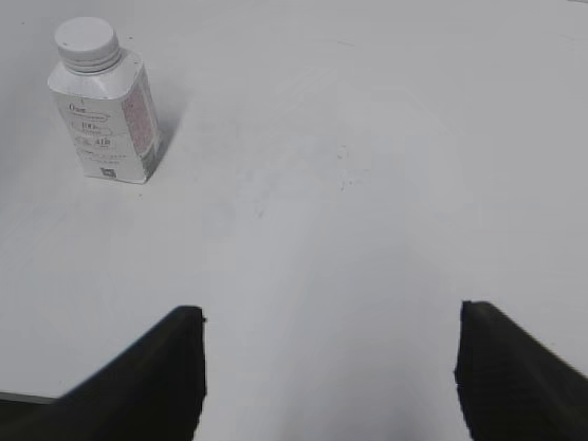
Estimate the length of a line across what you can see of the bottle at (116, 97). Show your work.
Actual span ≈ 6.7 cm
Edges: (61, 116), (149, 87)
Span in pixels = √((149 − 61)² + (116 − 87)²) = 93 px
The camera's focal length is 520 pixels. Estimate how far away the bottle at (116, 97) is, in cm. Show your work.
Depth = focal length × actual span ÷ span in pixels = 520 × 6.7 ÷ 93 = 37.5 cm
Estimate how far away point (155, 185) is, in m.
0.448
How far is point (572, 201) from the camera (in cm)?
47.4
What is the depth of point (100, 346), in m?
0.360
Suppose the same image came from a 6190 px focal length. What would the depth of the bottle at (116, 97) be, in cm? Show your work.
Depth = focal length × actual span ÷ span in pixels = 6190 × 6.7 ÷ 93 = 445.9 cm
